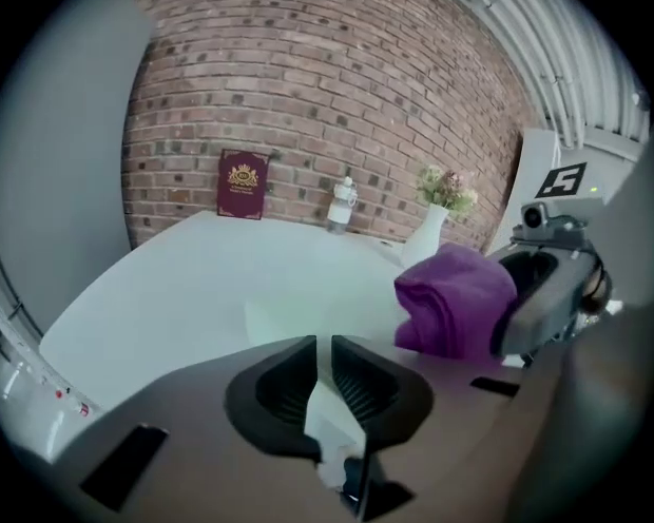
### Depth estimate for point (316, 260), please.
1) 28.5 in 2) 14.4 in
2

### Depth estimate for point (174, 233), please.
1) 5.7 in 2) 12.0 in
2

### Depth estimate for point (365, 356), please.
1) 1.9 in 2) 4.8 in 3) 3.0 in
3

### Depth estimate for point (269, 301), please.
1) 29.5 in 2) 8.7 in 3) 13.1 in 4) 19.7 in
2

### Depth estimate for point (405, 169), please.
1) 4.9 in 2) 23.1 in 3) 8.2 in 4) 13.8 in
2

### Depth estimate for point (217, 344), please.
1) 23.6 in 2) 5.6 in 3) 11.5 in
2

